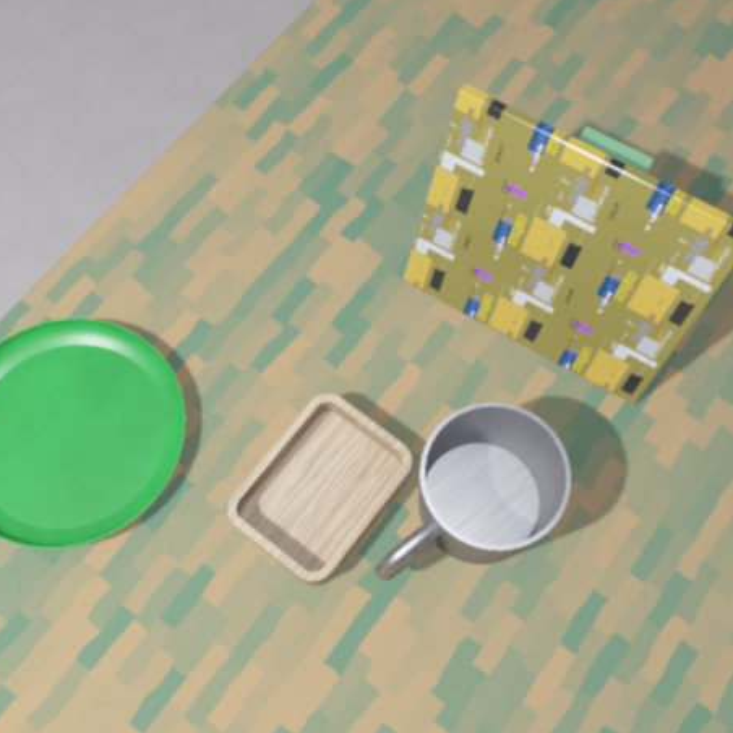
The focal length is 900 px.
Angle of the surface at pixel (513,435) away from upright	2°
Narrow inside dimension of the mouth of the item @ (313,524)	64 millimeters
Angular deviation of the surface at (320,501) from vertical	90°
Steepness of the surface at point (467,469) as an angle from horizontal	0°
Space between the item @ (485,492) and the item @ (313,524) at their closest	7 millimeters
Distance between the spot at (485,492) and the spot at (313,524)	108 millimeters
